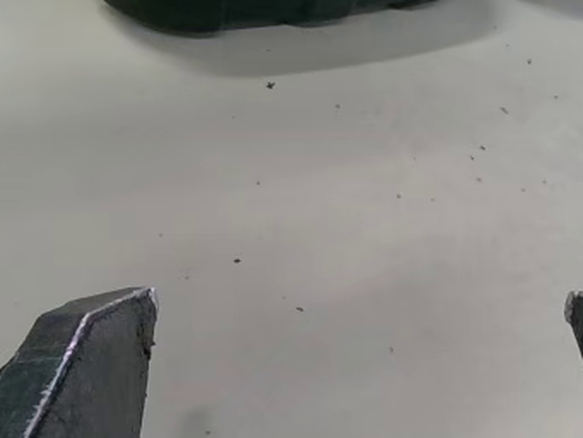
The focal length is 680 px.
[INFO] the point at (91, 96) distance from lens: 17cm.
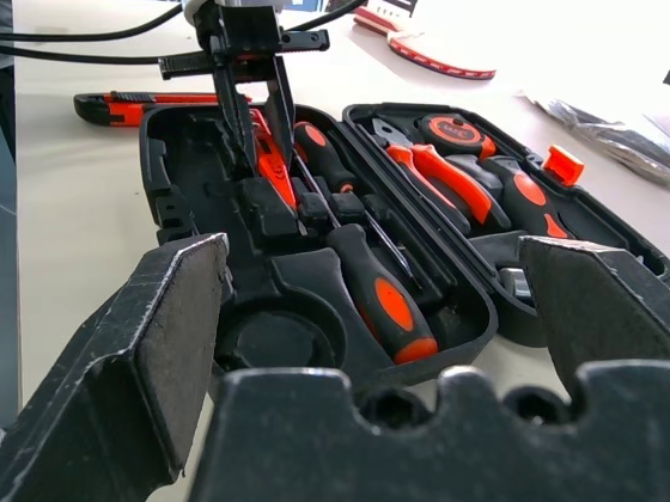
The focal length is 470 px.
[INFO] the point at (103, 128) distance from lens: 34cm.
